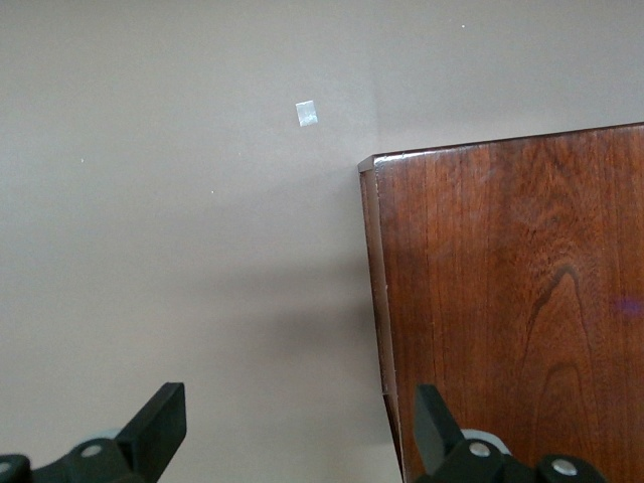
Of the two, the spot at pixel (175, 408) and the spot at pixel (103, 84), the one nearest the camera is the spot at pixel (175, 408).
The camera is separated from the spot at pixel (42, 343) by 57.1 cm.
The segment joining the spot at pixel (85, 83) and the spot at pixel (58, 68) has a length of 3.7 cm.
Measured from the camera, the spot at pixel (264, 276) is 55.0 cm away.
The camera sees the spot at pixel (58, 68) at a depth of 50.9 cm.
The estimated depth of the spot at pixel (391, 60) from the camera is 50.2 cm.
